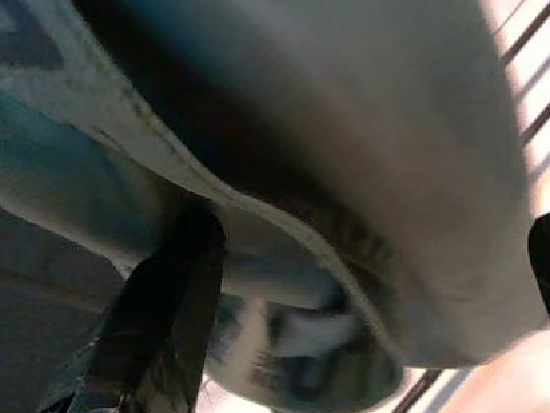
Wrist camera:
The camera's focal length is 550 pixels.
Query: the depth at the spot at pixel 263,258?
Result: 10.8 cm from the camera.
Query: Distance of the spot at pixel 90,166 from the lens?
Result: Estimated at 8.4 cm.
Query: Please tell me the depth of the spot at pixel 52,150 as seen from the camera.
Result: Roughly 8.0 cm.
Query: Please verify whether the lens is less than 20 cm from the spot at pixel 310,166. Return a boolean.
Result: true
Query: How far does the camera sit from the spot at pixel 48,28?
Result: Around 6.2 cm.
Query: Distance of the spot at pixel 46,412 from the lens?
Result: Approximately 6.4 cm.
